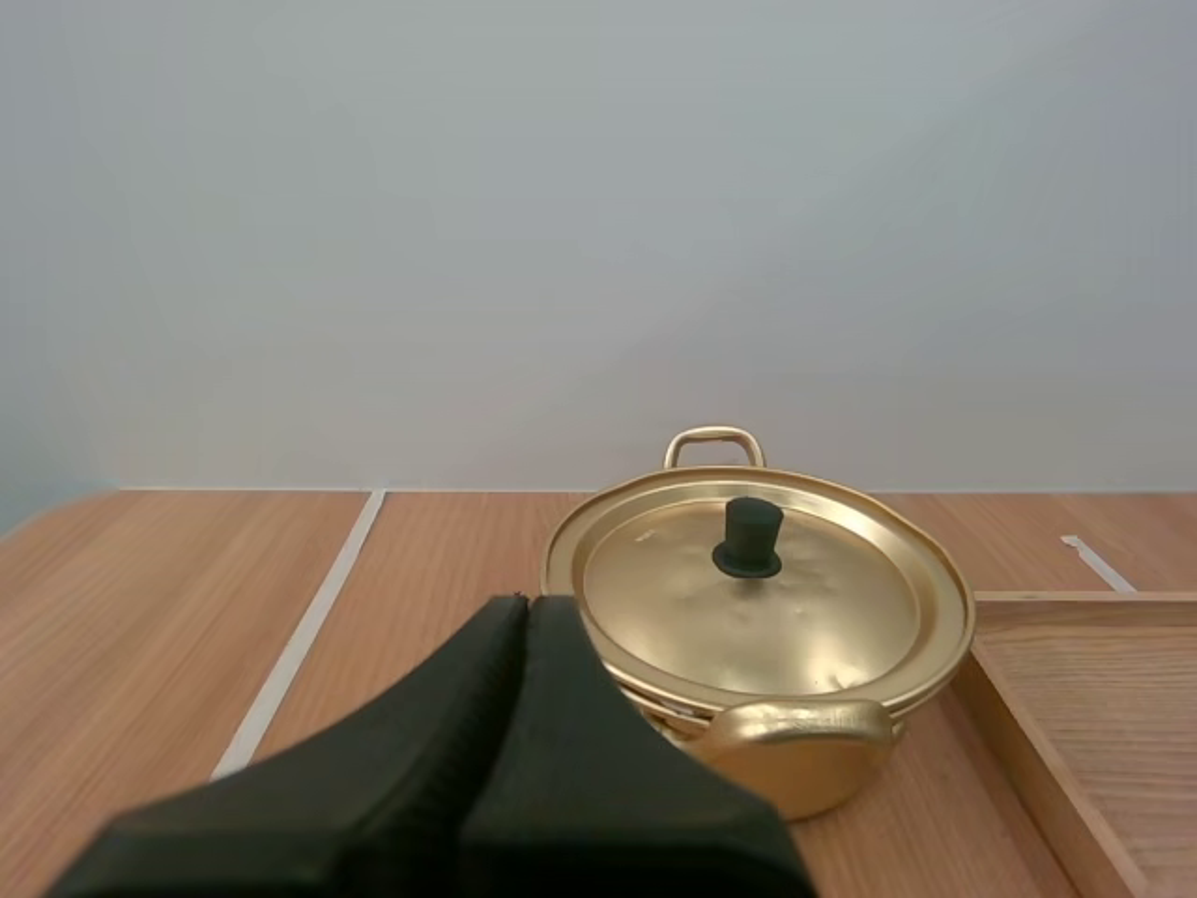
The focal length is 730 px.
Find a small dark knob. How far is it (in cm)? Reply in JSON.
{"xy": [745, 556], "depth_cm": 29.1}
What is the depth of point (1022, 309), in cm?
46.0
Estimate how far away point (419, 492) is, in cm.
51.8
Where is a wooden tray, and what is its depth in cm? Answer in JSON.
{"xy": [1078, 681], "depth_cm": 33.3}
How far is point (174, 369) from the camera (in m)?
0.482
